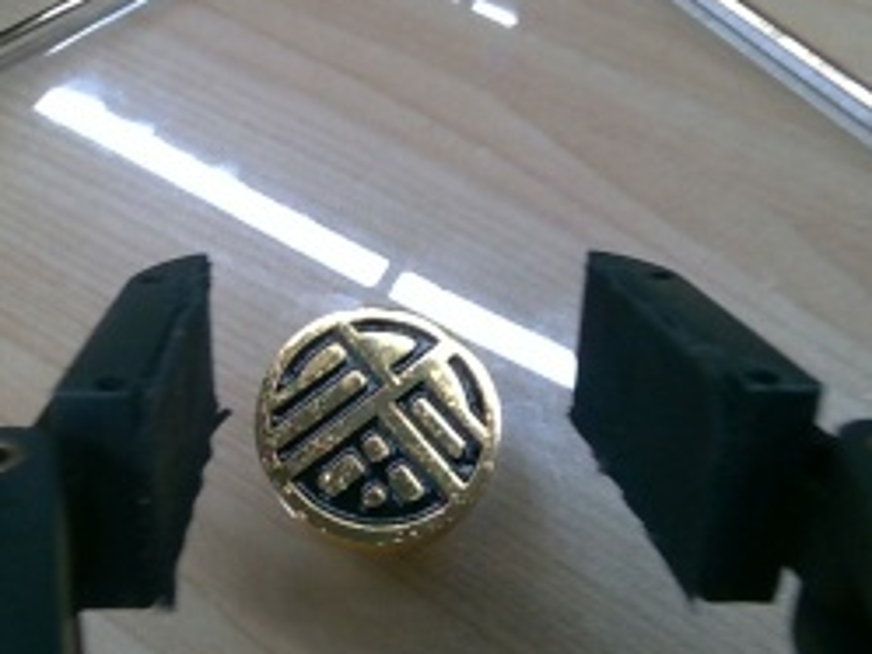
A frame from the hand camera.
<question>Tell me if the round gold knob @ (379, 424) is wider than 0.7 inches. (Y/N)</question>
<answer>Y</answer>
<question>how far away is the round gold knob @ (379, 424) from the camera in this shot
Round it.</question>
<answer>The depth is 11 centimeters.</answer>
